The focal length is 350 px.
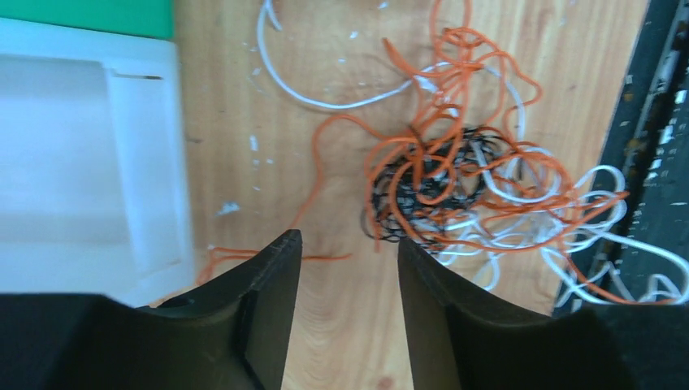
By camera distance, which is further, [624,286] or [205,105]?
[624,286]

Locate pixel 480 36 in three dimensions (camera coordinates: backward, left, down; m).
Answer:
(-0.186, -0.069, -0.087)

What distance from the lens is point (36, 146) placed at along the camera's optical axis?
0.19m

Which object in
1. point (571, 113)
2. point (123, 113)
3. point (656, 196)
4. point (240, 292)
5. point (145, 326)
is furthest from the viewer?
point (656, 196)

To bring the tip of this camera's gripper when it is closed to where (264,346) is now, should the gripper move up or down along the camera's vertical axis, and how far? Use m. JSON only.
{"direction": "down", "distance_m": 0.020}

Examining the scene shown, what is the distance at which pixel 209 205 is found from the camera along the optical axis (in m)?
0.21

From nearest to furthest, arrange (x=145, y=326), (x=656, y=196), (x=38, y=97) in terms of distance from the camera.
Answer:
(x=145, y=326)
(x=38, y=97)
(x=656, y=196)

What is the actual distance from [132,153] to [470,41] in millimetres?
177

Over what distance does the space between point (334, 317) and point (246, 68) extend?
0.16 metres

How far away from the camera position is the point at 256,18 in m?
0.18

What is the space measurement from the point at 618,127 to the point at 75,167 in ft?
1.09

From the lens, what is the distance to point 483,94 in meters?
0.20

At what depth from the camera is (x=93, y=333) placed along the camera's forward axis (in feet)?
0.11

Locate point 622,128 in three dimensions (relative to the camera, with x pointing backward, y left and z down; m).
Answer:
(-0.228, -0.179, -0.046)

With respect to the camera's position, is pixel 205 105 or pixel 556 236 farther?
pixel 556 236

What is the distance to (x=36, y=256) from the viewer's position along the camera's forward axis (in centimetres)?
19.4

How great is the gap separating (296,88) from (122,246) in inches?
5.42

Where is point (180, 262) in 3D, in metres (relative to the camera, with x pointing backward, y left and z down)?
(-0.180, 0.088, 0.033)

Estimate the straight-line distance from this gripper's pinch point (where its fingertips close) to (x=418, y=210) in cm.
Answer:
4.2

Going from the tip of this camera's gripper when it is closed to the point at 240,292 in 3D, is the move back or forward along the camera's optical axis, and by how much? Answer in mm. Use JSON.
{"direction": "back", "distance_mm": 66}

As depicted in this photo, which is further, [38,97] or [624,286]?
[624,286]

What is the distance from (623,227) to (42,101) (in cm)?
36.1

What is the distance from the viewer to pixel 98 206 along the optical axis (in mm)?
198

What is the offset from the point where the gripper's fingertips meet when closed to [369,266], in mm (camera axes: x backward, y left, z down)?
(-78, -13, 26)

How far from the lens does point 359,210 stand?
0.21 m

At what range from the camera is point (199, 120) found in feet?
0.62

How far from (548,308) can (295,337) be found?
18.2 centimetres
